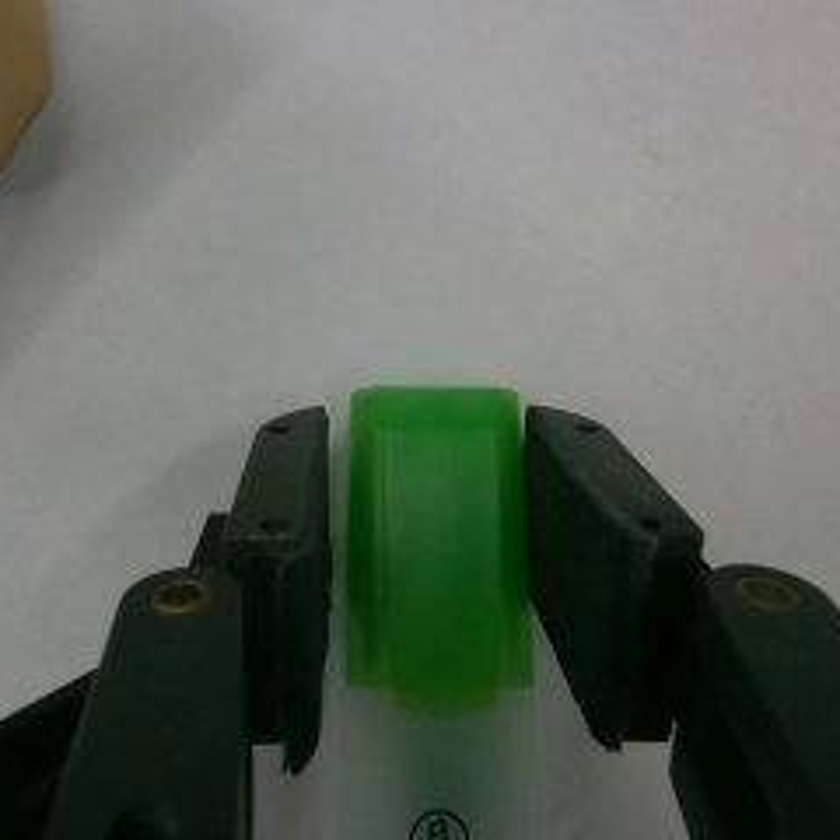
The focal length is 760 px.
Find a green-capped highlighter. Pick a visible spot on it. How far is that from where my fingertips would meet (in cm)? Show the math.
Where the fingertips would meet: pixel (432, 463), depth: about 11.2 cm
Green-capped highlighter: pixel (439, 705), depth: about 8.2 cm
Forward = object depth - fingertip depth = 8.2 - 11.2 = -3.0 cm
Right of the fingertips: about -0.2 cm
Down from the fingertips: about 2.4 cm
Straight-line distance = sqrt(forward^2 + right^2 + down^2) = sqrt((-3.0)^2 + (-0.2)^2 + 2.4^2) = 3.8 cm
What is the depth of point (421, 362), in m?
0.121
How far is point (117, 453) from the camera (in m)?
0.116
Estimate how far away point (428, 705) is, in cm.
8.2
